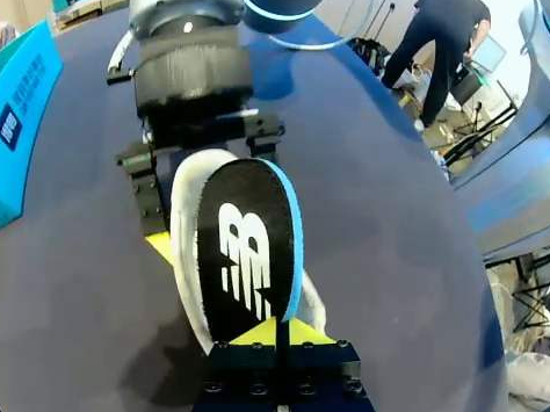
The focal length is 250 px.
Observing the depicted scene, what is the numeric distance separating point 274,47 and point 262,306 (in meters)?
0.464

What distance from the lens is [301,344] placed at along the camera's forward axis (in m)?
0.086

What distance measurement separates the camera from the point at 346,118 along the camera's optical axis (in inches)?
13.68

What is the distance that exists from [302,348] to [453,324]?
0.300 metres

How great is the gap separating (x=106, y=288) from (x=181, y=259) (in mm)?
126

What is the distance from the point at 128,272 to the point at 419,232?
351mm

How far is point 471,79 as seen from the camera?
4.977 ft

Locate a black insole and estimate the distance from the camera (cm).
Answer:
(250, 253), 11.6 cm

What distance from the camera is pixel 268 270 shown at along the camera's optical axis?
10.9 centimetres

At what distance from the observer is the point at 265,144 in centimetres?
18.7

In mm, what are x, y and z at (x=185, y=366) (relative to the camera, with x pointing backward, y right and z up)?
(-180, -85, -145)

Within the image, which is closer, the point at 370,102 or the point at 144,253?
the point at 144,253

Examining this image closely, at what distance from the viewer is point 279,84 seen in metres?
0.354

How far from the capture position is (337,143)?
1.054 ft

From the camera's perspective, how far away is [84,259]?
198mm

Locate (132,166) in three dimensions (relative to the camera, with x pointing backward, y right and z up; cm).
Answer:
(-16.5, -10.9, 3.2)

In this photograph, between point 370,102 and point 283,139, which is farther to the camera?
point 370,102

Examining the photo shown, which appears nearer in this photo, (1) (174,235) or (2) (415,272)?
(1) (174,235)
